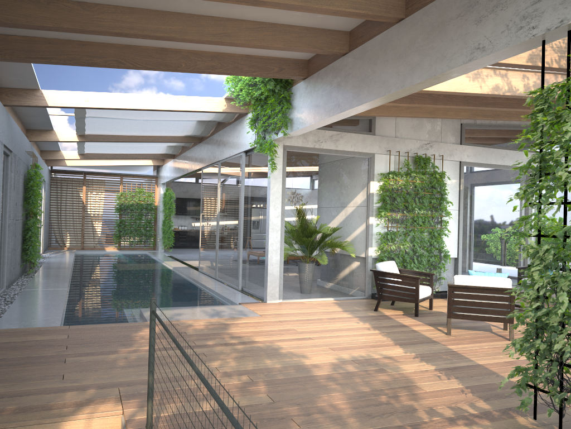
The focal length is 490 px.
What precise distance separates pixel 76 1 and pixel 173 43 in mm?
1490

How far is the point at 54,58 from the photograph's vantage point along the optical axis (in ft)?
19.0

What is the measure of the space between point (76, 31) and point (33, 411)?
3.49m

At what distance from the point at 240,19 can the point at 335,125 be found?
145 inches

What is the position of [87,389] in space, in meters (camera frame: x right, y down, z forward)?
(-1.57, 1.38, 3.92)

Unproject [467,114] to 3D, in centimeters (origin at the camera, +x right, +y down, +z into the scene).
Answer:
(339, -185, 921)

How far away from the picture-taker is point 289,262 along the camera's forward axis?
332 inches

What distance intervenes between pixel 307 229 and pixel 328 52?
3.46m

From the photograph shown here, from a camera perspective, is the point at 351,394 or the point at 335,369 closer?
the point at 351,394

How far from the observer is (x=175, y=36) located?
5173 millimetres

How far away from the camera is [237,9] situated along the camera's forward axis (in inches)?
203

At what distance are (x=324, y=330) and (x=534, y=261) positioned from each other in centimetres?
332

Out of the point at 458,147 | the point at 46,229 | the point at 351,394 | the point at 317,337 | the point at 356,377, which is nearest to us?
the point at 351,394

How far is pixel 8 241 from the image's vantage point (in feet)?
29.2

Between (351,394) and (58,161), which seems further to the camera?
(58,161)

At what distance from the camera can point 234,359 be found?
4861 millimetres

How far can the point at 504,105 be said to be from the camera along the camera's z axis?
840cm

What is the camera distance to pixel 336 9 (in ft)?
15.2

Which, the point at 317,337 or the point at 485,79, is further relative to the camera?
the point at 485,79

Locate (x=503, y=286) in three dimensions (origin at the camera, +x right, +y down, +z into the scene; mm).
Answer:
(2646, 878, 6010)

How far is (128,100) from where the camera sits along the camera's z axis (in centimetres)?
863

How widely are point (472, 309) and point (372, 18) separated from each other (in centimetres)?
367

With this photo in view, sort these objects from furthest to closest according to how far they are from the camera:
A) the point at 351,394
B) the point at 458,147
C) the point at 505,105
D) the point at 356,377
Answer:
the point at 458,147 > the point at 505,105 > the point at 356,377 > the point at 351,394
